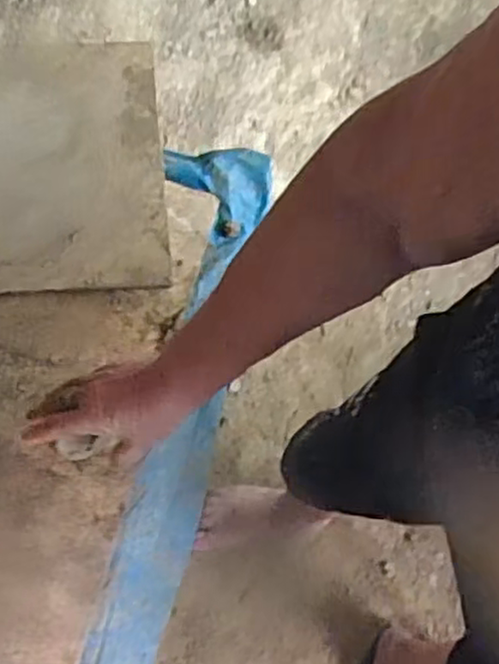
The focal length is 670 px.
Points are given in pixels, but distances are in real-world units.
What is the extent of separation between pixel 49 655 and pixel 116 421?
0.20 meters

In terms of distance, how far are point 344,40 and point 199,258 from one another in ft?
2.67

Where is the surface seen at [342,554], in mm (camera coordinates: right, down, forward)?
(138, 349, 1062)

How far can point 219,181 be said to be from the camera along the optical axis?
71.3 centimetres

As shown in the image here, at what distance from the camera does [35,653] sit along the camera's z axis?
1.670 feet

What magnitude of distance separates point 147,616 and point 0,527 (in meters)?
0.26

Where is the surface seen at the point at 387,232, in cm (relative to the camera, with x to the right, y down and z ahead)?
(6.8, -5.0, 37.1)

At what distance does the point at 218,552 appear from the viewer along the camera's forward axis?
1015 millimetres

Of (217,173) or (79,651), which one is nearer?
(79,651)

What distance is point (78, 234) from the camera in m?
0.65

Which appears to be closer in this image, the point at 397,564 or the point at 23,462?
the point at 23,462

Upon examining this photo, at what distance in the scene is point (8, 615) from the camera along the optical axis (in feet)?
1.68

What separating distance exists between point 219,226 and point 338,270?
0.33 meters

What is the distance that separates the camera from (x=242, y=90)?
1232mm

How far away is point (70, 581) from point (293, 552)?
1.855 feet

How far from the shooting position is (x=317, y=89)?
4.215ft

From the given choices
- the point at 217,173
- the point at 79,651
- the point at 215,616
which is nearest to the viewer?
the point at 79,651

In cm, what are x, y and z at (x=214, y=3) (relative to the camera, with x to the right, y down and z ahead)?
(-7.4, -60.8, 129.5)

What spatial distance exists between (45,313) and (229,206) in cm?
22.4

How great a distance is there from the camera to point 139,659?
701 mm

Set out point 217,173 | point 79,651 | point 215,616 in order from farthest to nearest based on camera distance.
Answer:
point 215,616, point 217,173, point 79,651

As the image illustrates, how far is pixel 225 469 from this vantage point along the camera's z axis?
1.05 m

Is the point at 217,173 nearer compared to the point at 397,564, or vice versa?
the point at 217,173
